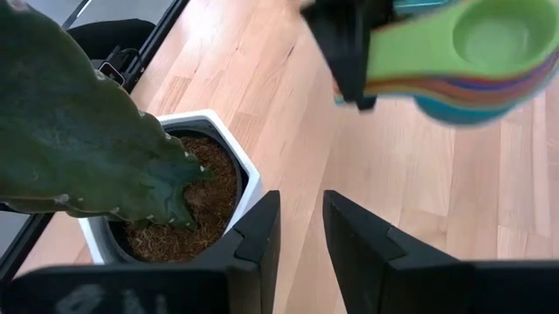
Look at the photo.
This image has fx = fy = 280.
- What depth would a depth sensor at the camera report for the stacked measuring cups located at x=454, y=64?
A: 6.9 inches B: 3.5 inches
- A
- Find the real distance, not the image one, between the stacked measuring cups located at x=454, y=64 and pixel x=18, y=237.
A: 20.0 inches B: 38.4 inches
- A
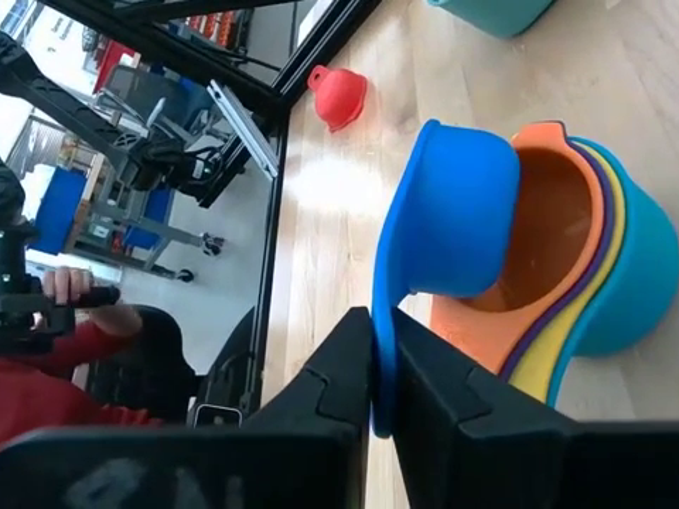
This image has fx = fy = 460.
- What depth would a depth sensor at the camera report for the orange cup located at x=550, y=242?
A: 11.8 inches B: 4.5 inches C: 7.2 inches D: 2.7 inches
- C
- Find the real distance, not the image one, between pixel x=173, y=197 and the orange cup located at x=550, y=242.
A: 146.1 inches B: 245.8 inches
- A
